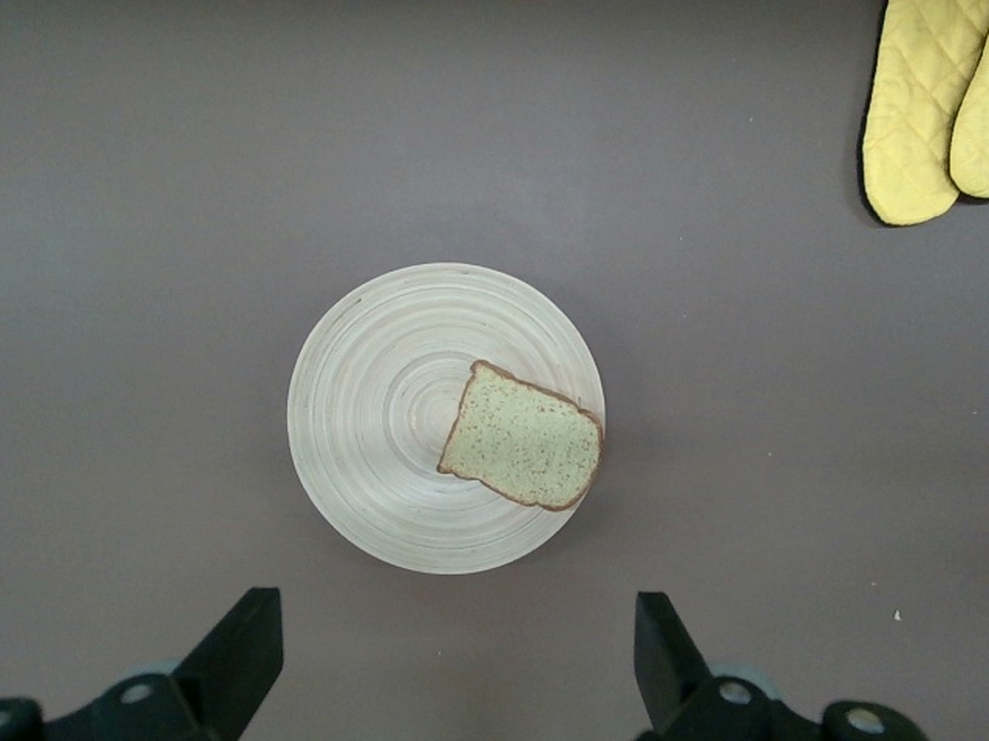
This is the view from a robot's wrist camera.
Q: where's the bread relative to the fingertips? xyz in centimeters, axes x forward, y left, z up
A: (39.4, -3.2, 0.3)
